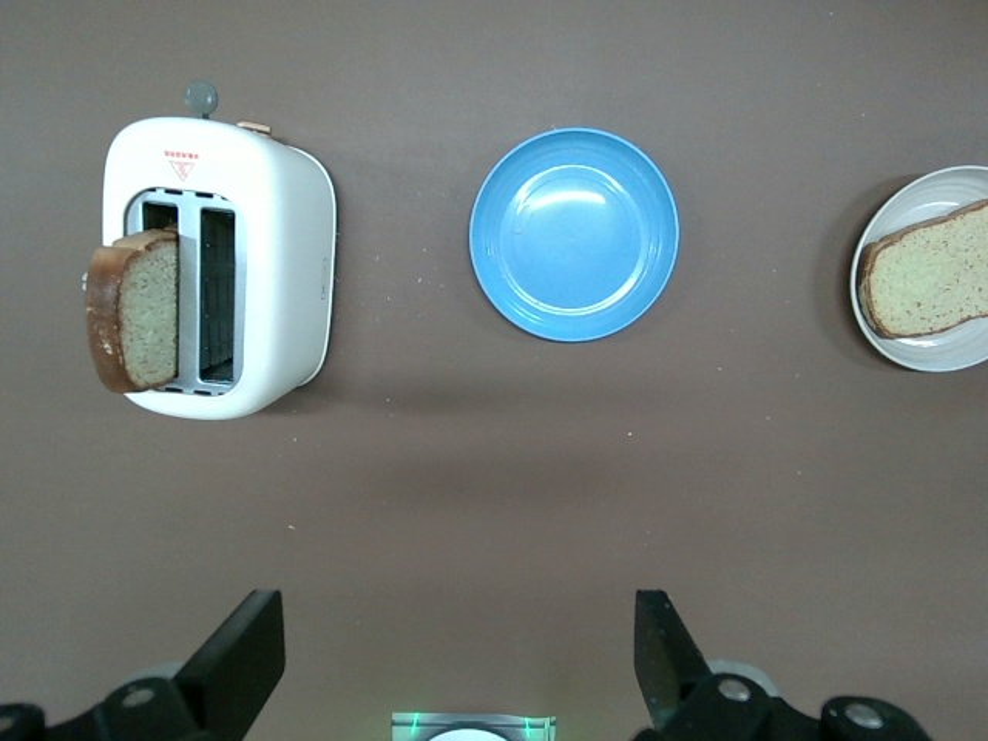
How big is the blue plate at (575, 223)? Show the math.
True size ≈ 19.6 cm
Edges: (499, 309), (648, 159)
Apparent size = √((648 − 499)² + (309 − 159)²) = 211 px
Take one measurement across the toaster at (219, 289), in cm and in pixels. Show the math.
True size ≈ 21.7 cm
Edges: (219, 122), (219, 419)
Apparent size = 419 − 122 = 297 px
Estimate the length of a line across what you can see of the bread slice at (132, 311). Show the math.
True size ≈ 10.3 cm
Edges: (132, 235), (132, 391)
Apparent size = 391 − 235 = 156 px
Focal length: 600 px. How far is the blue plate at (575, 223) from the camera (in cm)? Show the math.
Depth = focal length × true size / apparent size = 600 × 19.6 / 211 = 55.7 cm
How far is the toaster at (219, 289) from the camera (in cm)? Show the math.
Depth = focal length × true size / apparent size = 600 × 21.7 / 297 = 43.8 cm
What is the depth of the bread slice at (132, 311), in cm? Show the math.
Depth = focal length × true size / apparent size = 600 × 10.3 / 156 = 39.6 cm
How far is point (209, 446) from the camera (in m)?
0.632
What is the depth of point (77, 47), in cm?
54.8
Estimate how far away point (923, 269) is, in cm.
57.8
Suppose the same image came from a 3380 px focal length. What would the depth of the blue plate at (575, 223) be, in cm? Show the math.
Depth = focal length × true size / apparent size = 3380 × 19.6 / 211 = 314.0 cm
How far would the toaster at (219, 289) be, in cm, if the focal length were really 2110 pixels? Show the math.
Depth = focal length × true size / apparent size = 2110 × 21.7 / 297 = 154.2 cm
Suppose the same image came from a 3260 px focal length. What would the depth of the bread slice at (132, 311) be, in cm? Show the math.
Depth = focal length × true size / apparent size = 3260 × 10.3 / 156 = 215.2 cm
